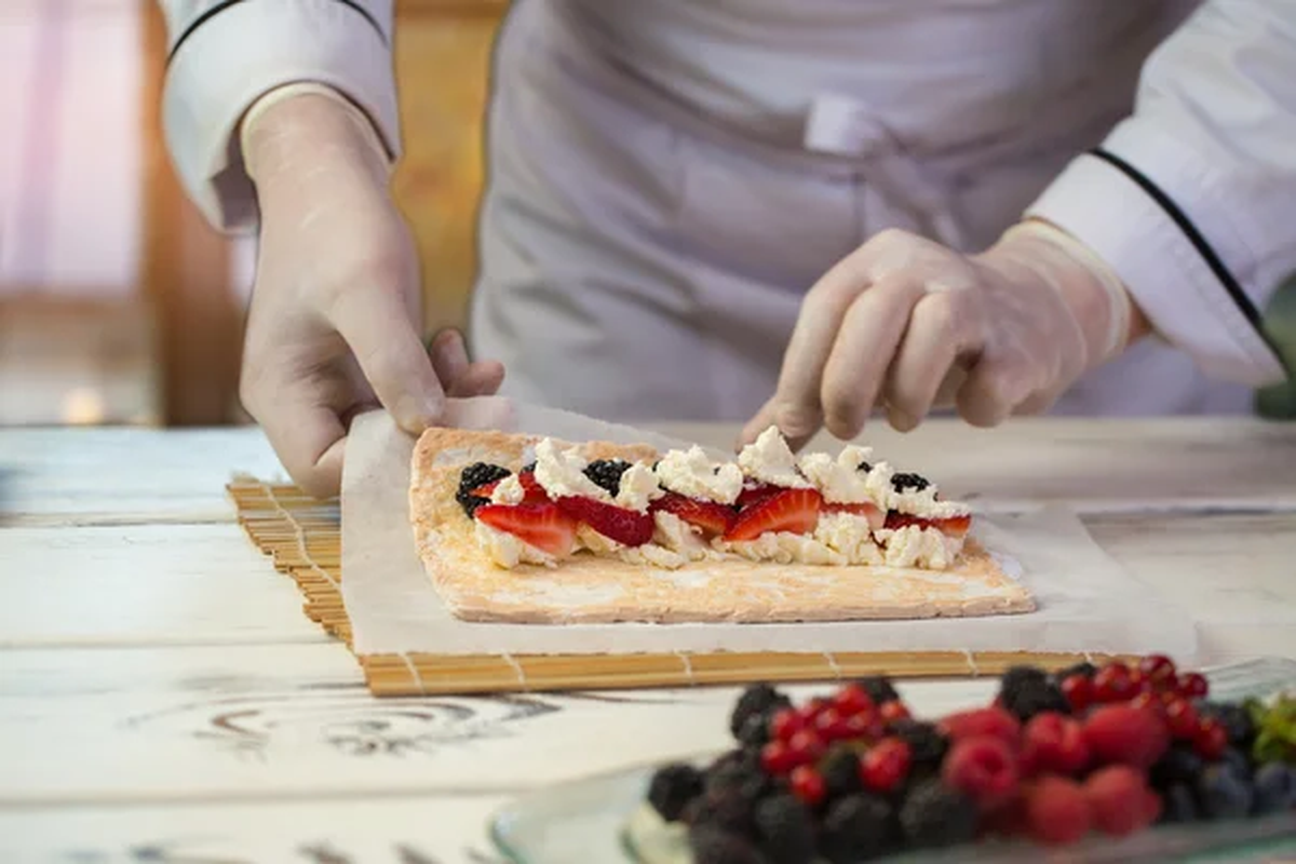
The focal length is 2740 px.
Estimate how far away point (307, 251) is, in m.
1.03
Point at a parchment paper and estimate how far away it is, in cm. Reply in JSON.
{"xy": [426, 627], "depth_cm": 85.2}
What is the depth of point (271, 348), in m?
1.03
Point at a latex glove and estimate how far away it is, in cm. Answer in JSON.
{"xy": [335, 292], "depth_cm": 100.5}
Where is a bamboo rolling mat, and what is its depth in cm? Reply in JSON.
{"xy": [551, 672], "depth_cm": 82.5}
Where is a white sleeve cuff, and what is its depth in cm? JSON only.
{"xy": [1163, 266], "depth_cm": 110.7}
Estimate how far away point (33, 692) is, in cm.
80.5
